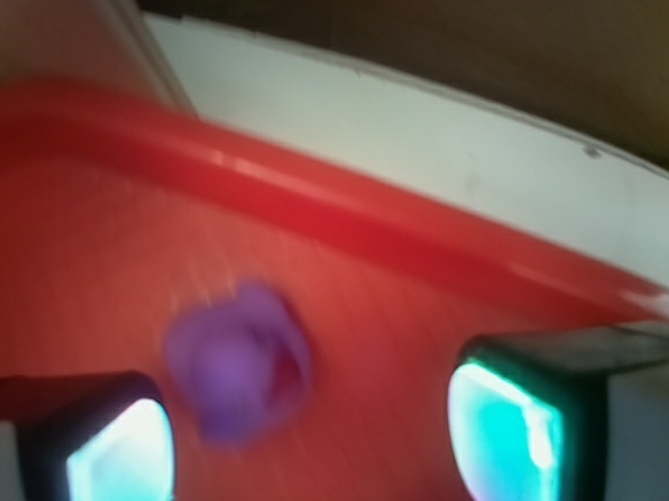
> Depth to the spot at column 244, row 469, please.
4.0 inches
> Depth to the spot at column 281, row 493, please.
3.9 inches
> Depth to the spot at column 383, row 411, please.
4.2 inches
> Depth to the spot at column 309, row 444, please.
4.1 inches
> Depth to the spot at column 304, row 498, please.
3.9 inches
